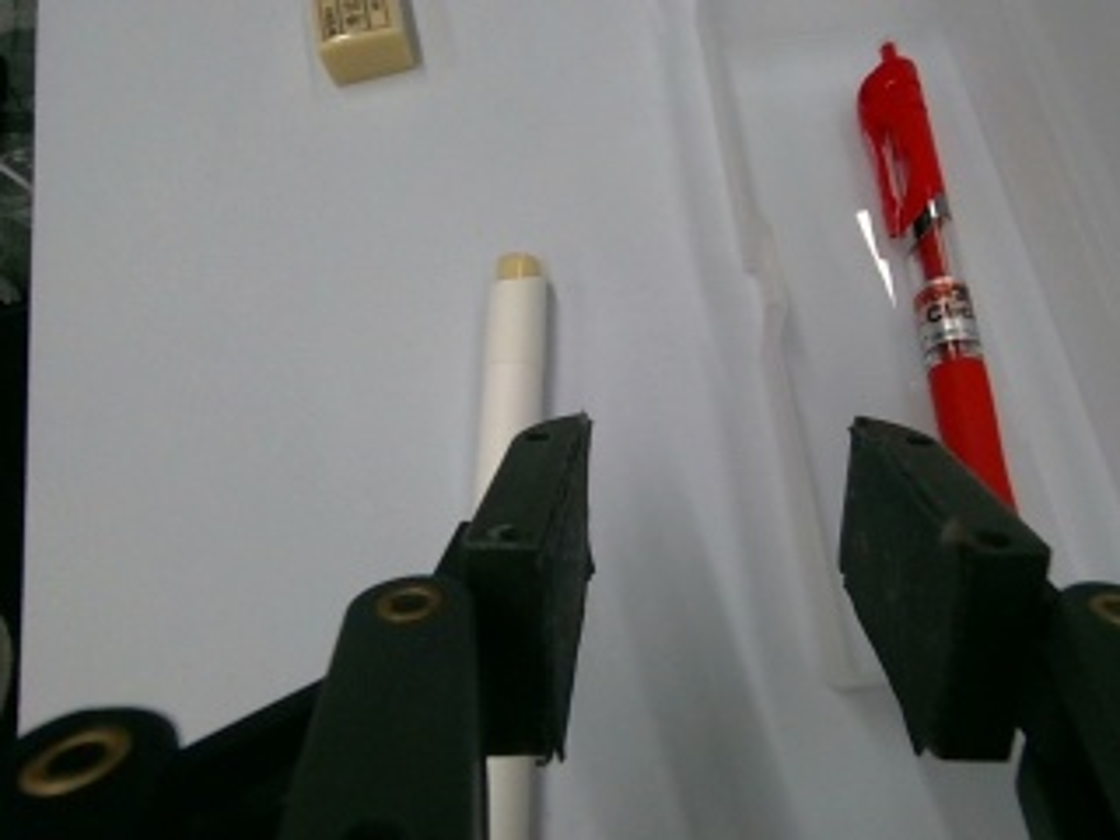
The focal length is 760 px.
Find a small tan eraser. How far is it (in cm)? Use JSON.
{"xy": [369, 47], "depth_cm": 20.1}
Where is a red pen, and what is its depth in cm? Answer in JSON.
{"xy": [894, 110], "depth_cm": 18.5}
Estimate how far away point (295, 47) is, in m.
0.216
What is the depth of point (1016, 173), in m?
0.190
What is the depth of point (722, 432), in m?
0.165
